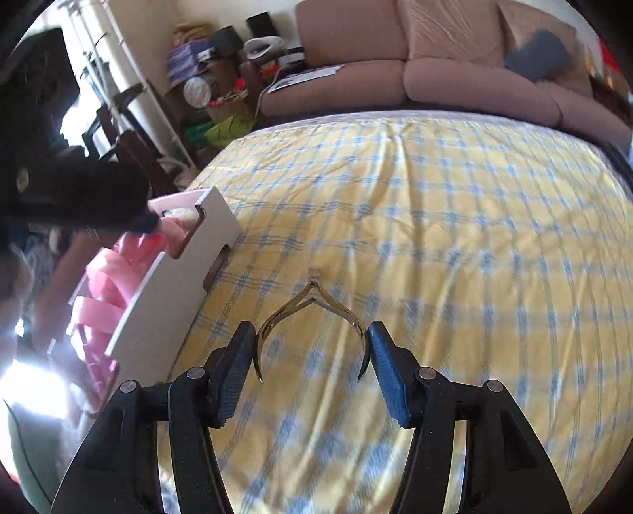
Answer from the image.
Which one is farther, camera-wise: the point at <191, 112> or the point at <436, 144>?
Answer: the point at <191, 112>
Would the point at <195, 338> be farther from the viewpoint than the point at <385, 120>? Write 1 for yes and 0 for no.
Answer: 0
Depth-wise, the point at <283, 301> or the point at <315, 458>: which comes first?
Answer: the point at <315, 458>
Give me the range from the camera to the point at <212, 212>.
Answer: around 0.212 metres
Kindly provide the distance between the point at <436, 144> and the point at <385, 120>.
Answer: around 0.117 metres
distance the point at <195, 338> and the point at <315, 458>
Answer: around 0.137 metres
